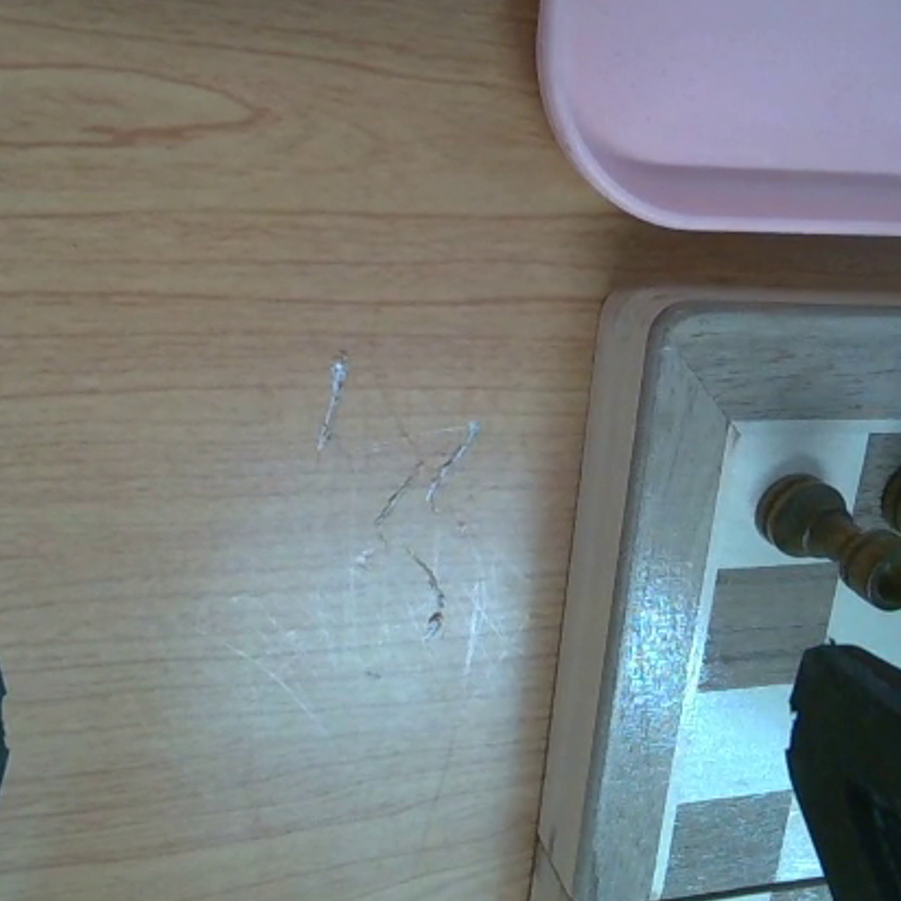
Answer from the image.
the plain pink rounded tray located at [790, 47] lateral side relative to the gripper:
Right
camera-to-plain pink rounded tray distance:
17.4 centimeters
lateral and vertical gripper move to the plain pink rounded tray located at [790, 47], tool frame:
Right: 8.0 centimeters; up: 6.2 centimeters
